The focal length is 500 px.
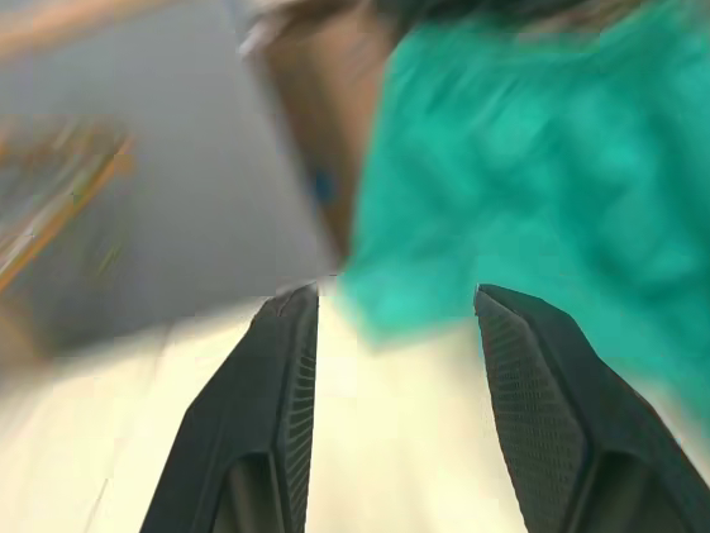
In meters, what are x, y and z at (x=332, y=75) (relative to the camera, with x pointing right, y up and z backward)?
(-0.038, 0.319, -0.828)

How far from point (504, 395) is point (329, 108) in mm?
792

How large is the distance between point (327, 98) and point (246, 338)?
800 millimetres

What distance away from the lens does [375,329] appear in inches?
17.00

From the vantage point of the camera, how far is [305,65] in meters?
0.810

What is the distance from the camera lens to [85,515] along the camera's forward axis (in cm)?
38.0

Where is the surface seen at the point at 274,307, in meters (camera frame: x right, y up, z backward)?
(-0.014, -0.007, -0.090)

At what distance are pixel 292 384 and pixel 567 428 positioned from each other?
36mm

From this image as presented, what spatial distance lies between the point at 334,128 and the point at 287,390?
79.3 cm

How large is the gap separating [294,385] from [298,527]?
0.020 metres

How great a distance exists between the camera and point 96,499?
1.280ft

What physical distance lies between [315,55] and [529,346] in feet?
2.715

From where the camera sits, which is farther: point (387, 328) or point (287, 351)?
point (387, 328)

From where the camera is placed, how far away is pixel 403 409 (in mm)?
356

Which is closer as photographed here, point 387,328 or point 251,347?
point 251,347

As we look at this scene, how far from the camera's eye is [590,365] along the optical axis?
0.225 feet

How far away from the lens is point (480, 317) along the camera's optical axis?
103 millimetres

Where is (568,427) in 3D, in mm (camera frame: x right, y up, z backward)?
(27, -20, -62)

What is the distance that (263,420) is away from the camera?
0.064 meters

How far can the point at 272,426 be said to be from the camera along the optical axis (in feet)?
0.206
